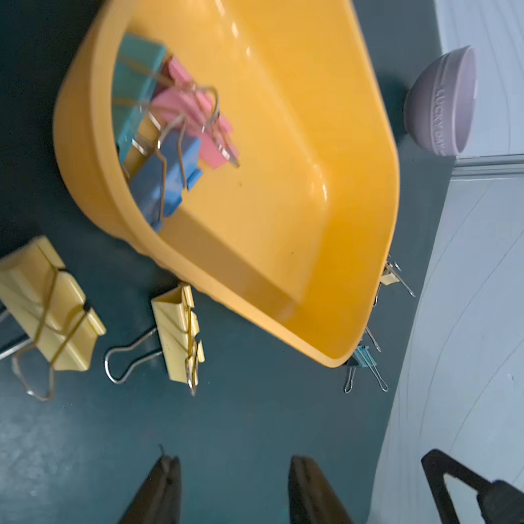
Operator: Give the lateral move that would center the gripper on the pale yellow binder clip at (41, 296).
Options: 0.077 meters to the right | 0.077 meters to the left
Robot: 0.077 meters to the left
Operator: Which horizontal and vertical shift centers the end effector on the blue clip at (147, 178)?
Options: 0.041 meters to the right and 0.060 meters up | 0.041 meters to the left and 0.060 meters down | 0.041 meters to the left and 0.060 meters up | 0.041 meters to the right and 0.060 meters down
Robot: 0.041 meters to the left and 0.060 meters up
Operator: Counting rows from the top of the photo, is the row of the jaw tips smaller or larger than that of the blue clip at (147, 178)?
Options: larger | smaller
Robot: larger
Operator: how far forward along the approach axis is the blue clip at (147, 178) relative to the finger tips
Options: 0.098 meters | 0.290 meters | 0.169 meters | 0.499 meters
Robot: 0.098 meters
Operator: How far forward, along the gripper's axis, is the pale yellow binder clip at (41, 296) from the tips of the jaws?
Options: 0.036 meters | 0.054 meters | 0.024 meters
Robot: 0.054 meters
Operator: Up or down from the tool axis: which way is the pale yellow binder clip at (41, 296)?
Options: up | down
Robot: up
